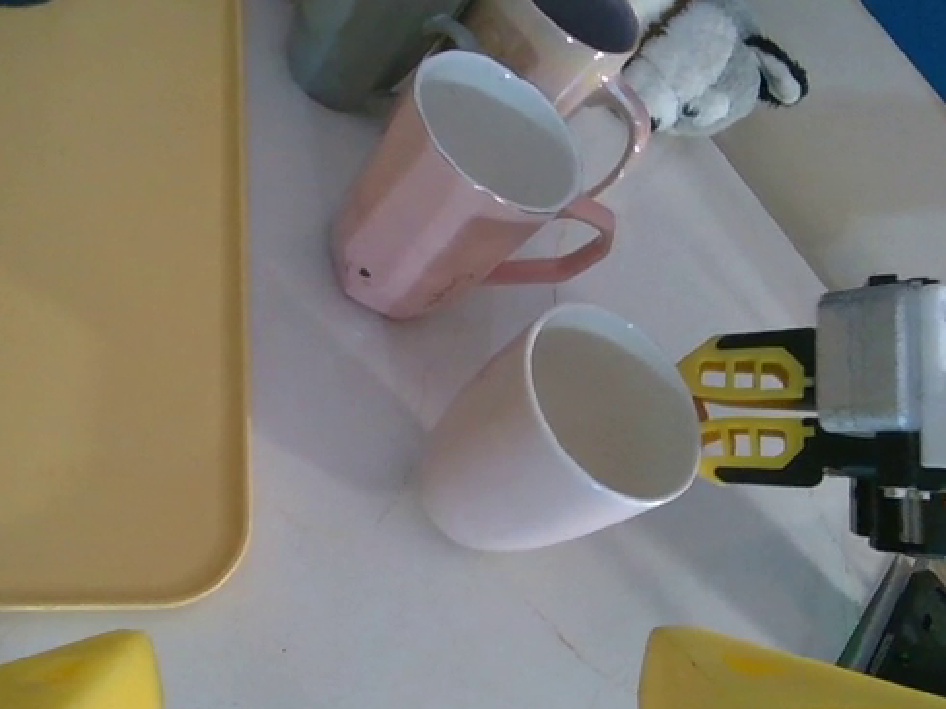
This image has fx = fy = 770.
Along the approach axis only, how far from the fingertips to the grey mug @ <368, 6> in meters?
The grey mug @ <368, 6> is 0.346 metres ahead.
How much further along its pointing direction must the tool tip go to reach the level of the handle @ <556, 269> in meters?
The handle @ <556, 269>: 0.294 metres.
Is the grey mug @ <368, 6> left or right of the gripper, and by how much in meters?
About 0.014 metres left.
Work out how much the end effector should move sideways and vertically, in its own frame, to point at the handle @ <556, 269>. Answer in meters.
It's 0.079 metres right and 0.040 metres down.
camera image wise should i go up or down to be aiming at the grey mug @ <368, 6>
Up, in the camera frame.
